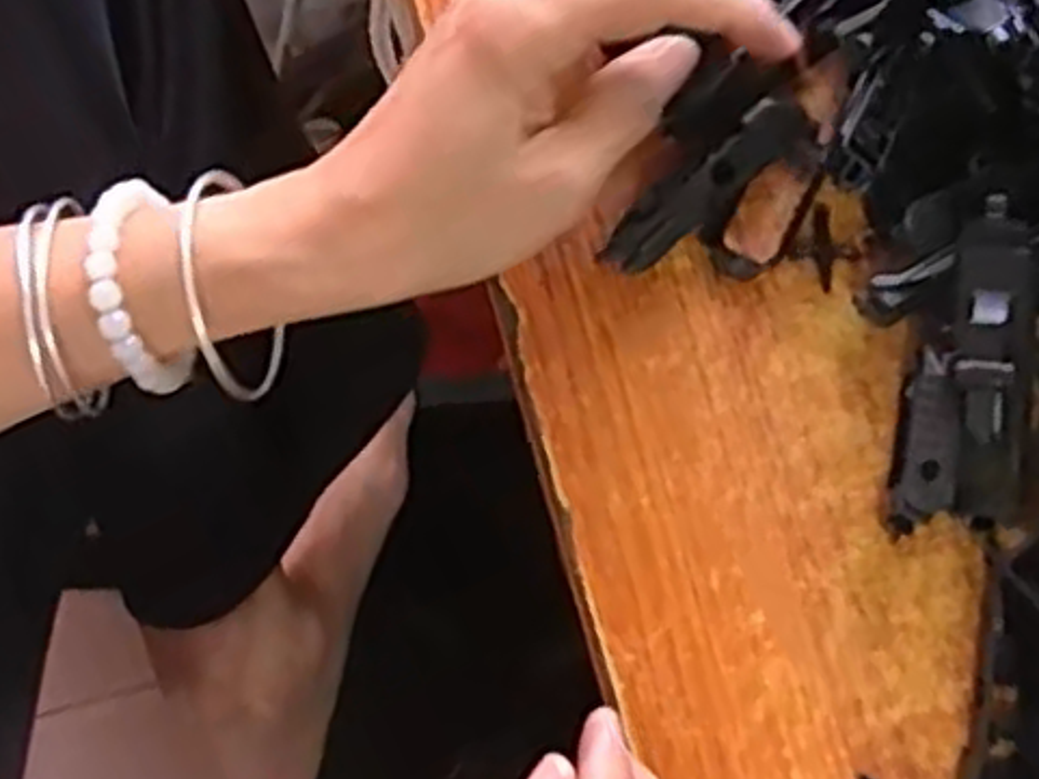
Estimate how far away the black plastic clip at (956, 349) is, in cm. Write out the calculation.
Edges: (997, 200), (955, 519)
Physical size ≈ 8.0 cm
Size in the image = √((997 - 955)² + (519 - 200)²) = 322 px
Focal length ≈ 1250 px
Distance from the camera = focal length × physical size / size in the image = 1250 × 8.0 / 322 = 31.1 cm
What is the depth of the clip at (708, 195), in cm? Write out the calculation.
Edges: (614, 268), (807, 114)
Physical size ≈ 6.7 cm
Size in the image = √((807 - 614)² + (268 - 114)²) = 247 px
Distance from the camera = focal length × physical size / size in the image = 1250 × 6.7 / 247 = 33.9 cm
